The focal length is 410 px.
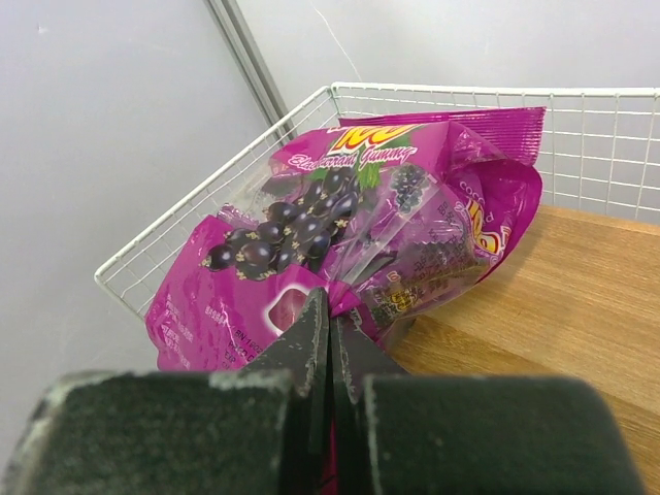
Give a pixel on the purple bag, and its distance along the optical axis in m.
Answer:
(341,201), 0.160 m

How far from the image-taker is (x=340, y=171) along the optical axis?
0.572 ft

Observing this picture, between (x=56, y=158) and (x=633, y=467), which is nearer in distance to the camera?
(x=633, y=467)

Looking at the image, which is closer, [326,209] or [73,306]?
[326,209]

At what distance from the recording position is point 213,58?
1.921 feet

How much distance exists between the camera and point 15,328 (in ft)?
1.695

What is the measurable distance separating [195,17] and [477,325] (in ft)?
1.878

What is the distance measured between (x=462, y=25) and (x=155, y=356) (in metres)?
0.633

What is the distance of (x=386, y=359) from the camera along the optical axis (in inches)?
3.44

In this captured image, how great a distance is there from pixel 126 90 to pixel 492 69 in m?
0.447

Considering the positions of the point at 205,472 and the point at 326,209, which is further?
the point at 326,209

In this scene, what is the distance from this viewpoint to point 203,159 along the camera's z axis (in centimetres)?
62.1

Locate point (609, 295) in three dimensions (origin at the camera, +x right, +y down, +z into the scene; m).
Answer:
(0.122, 0.019, 0.176)

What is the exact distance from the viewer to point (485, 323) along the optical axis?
18.8cm

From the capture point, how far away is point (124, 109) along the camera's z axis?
528 millimetres

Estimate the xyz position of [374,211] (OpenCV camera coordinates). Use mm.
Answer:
(14, -14, 143)

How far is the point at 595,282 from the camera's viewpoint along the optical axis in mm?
183

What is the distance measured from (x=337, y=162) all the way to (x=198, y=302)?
85 mm
